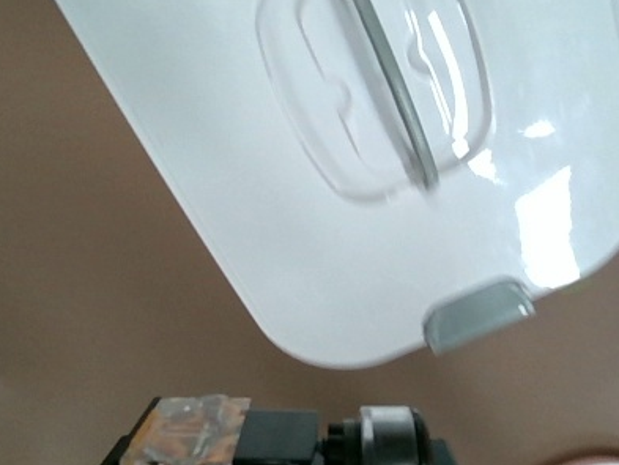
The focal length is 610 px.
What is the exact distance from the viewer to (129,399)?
1.834 ft

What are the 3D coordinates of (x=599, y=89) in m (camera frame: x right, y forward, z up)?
(0.145, 0.304, 0.072)

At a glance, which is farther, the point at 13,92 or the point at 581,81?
the point at 13,92

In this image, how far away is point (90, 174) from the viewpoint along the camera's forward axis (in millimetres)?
466

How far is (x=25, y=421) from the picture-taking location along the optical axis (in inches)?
22.13

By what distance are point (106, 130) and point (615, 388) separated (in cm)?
52.6

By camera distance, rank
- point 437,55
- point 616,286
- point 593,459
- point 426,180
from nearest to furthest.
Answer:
point 437,55
point 426,180
point 616,286
point 593,459

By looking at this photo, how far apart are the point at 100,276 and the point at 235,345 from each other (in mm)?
130

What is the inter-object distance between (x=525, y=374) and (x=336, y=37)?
0.417 meters

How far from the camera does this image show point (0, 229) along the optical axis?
1.574 feet

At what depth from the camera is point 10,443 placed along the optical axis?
0.573 meters

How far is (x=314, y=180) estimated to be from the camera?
315mm

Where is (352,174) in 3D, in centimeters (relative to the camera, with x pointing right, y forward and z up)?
(2.2, 31.5, 3.0)

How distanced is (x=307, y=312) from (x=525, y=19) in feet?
0.621

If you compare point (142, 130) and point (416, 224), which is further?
point (416, 224)

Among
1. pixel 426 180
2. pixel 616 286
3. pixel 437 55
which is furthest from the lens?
pixel 616 286

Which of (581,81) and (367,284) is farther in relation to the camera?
(367,284)

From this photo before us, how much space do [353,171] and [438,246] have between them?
0.217 ft

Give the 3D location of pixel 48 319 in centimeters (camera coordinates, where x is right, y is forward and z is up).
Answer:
(-22.1, 51.6, -7.4)

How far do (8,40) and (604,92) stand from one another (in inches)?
14.83

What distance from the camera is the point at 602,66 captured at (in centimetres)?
29.9

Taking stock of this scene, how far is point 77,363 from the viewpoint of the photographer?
0.538 m

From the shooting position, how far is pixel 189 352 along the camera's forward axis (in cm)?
54.0
